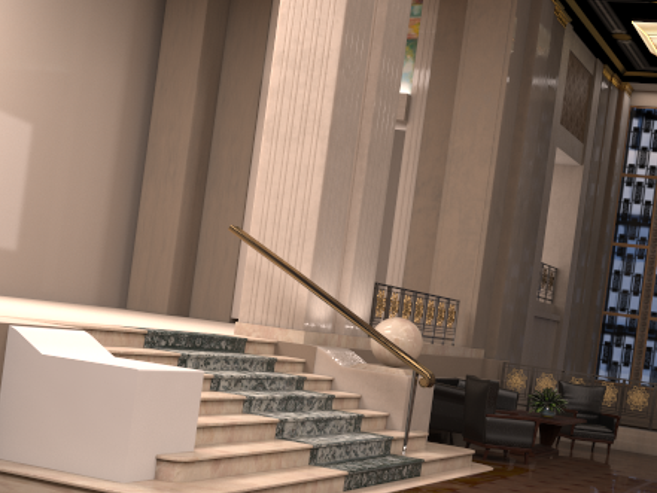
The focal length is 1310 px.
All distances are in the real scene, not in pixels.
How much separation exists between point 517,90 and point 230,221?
481cm

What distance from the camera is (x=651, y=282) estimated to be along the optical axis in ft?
81.5

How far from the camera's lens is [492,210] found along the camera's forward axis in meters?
18.0

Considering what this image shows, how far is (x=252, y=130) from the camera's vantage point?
2016 cm

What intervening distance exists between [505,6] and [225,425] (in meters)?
10.6

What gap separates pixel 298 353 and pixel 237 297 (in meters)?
7.64

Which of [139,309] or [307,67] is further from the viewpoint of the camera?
[139,309]

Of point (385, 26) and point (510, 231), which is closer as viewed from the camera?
point (385, 26)

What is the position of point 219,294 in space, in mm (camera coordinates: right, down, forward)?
(-1661, 736, 20090)

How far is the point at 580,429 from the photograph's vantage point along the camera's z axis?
53.5 feet

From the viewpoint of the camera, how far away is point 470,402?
13.6m

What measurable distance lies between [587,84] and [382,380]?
12.2 metres

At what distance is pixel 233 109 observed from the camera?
20.3 m

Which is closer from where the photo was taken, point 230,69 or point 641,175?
point 230,69

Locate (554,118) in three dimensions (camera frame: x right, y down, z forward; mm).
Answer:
(3553, -1999, 20696)

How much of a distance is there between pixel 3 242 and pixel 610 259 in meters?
12.5

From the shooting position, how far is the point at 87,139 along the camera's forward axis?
18880 millimetres

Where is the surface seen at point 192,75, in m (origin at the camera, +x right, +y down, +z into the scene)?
(-2.02, -2.54, 19.83)

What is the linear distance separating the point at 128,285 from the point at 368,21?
8.36 metres

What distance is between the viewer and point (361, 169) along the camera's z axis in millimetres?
13567

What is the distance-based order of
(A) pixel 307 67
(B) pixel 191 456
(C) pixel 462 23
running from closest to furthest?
(B) pixel 191 456, (A) pixel 307 67, (C) pixel 462 23

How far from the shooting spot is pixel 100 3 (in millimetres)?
18893

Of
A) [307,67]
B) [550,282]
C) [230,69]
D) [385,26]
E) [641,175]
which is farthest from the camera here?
[641,175]
